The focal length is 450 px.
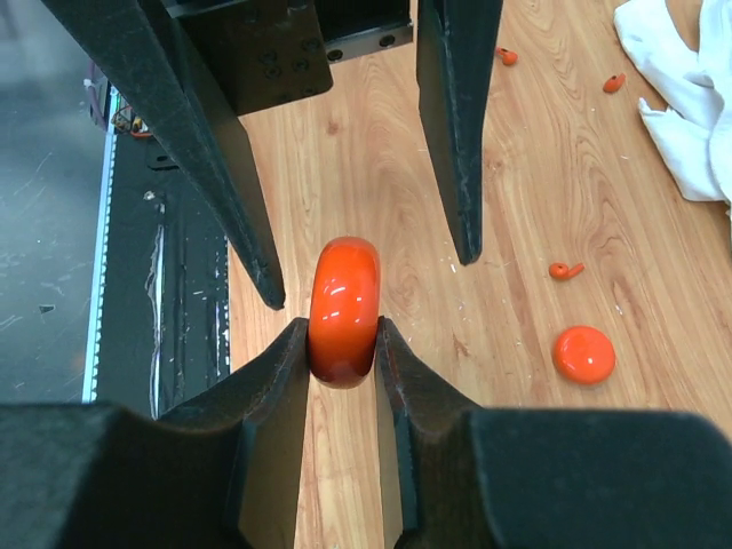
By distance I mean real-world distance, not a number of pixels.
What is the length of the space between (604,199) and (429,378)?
1.374 ft

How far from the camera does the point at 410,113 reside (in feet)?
1.57

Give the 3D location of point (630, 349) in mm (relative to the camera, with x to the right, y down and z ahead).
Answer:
(235, 68, 386)

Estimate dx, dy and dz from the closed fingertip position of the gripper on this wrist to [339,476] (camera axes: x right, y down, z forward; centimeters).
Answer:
(-1.3, 14.6, 20.9)

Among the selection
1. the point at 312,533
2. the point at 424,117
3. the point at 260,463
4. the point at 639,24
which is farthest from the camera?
the point at 639,24

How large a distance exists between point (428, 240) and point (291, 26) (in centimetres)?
30.7

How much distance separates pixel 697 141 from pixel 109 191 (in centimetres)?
58.3

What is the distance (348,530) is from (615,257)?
0.34 metres

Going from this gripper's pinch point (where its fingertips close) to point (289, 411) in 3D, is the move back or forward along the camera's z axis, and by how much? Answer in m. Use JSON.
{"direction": "back", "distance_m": 0.052}

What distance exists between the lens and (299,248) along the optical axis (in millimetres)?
428

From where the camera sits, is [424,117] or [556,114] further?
[556,114]

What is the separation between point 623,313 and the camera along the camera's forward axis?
39.7cm

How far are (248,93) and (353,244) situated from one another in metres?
0.07

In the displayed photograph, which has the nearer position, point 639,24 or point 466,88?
point 466,88

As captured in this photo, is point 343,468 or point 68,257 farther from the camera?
point 68,257

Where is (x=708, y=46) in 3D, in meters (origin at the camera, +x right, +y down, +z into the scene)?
(0.373, -0.243, 0.476)

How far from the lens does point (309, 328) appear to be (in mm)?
128

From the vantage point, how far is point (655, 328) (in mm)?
391

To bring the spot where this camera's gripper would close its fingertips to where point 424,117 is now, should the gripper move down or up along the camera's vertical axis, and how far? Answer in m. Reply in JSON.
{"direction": "up", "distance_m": 0.074}

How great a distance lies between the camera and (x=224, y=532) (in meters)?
0.06

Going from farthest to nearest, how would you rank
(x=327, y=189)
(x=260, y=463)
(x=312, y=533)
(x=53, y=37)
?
(x=53, y=37) → (x=327, y=189) → (x=312, y=533) → (x=260, y=463)

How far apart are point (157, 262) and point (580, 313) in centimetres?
39.6

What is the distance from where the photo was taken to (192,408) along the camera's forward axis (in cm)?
7.6

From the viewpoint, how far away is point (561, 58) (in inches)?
19.67

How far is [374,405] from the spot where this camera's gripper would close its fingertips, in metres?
0.25

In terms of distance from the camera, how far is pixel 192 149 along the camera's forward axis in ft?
0.38

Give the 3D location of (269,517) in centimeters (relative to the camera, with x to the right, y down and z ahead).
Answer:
(-1.6, 4.3, 7.7)
